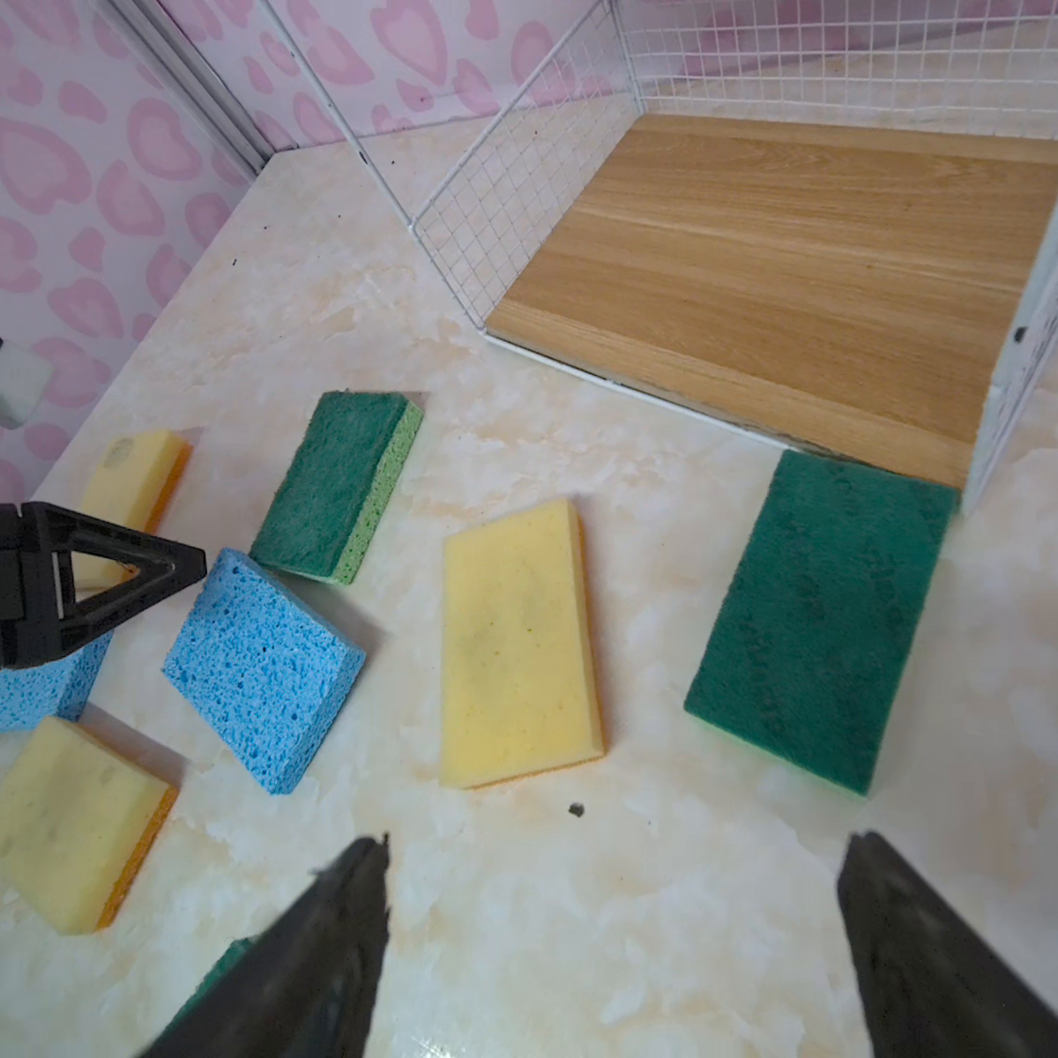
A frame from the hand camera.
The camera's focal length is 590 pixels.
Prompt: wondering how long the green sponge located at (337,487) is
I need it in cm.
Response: 11.6 cm

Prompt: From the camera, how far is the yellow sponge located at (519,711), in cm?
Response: 25.1 cm

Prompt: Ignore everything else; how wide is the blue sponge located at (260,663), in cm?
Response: 7.8 cm

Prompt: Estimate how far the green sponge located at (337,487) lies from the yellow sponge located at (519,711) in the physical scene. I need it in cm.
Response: 18.7 cm

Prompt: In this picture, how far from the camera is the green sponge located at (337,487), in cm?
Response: 35.3 cm

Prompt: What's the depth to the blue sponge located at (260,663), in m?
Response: 0.314 m

